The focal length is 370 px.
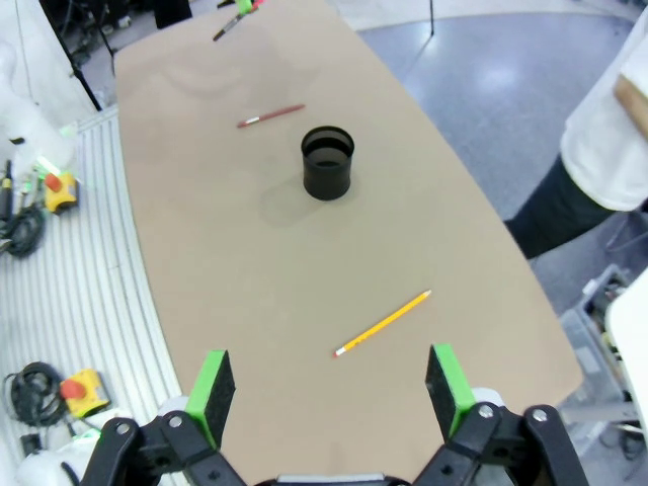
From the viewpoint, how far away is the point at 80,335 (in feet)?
2.166

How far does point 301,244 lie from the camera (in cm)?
59.3

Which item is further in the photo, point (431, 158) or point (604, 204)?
point (604, 204)

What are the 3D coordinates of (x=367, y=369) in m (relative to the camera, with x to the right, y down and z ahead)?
(0.061, 0.170, 0.519)

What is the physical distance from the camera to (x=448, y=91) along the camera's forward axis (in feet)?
6.554

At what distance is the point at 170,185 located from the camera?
638mm

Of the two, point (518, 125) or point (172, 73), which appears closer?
point (172, 73)

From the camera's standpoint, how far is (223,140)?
0.676 meters

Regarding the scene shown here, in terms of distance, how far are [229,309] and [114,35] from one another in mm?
2951

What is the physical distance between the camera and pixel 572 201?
0.796 m

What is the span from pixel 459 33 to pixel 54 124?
257.7 centimetres

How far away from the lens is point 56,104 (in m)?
0.989

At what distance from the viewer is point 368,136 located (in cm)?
67.7

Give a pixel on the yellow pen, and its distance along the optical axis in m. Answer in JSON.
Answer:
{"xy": [384, 324], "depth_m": 0.538}

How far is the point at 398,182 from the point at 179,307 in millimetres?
426

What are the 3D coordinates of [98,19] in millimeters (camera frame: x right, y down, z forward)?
(-1762, -1811, 2072)

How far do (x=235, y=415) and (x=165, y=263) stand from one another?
10.74 inches
